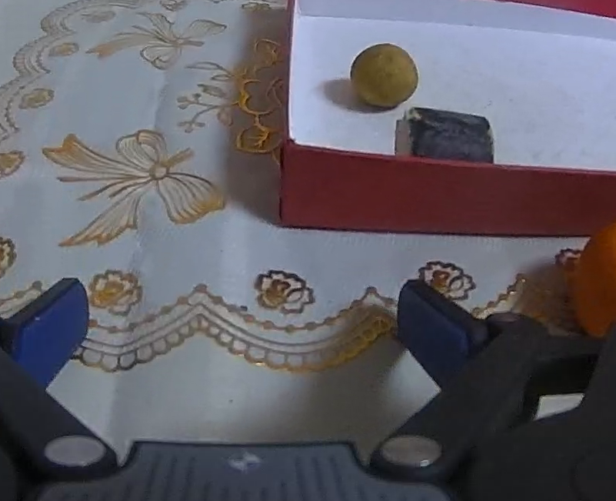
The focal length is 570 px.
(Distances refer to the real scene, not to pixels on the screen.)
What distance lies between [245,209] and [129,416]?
85mm

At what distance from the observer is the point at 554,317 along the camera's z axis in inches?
6.73

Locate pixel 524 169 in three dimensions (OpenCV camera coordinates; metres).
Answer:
(0.068, -0.023, 0.169)

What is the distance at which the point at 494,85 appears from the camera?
266 mm

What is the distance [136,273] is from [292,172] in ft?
0.187

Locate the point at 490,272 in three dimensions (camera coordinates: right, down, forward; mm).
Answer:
(60, 9, 183)

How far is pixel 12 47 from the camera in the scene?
0.272 meters

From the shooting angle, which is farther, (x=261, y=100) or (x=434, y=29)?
(x=434, y=29)

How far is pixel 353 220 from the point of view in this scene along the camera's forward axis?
7.41 inches

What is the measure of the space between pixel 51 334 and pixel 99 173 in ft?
0.328

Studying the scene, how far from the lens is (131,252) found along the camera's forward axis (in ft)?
0.577

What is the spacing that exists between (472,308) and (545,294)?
0.028 meters

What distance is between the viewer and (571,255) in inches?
7.46

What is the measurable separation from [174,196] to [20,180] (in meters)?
0.061

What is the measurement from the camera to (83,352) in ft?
0.488

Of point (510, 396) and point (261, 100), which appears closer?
point (510, 396)

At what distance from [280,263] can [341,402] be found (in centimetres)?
5.2

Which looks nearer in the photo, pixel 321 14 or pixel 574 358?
pixel 574 358

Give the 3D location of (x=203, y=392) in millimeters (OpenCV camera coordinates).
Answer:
(-26, 38, 145)

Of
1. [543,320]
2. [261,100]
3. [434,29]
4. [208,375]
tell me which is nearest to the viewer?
[208,375]

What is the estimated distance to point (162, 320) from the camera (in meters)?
0.159

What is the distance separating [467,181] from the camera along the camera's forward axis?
6.82 inches

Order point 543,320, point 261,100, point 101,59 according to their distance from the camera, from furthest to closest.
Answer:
point 101,59 → point 261,100 → point 543,320
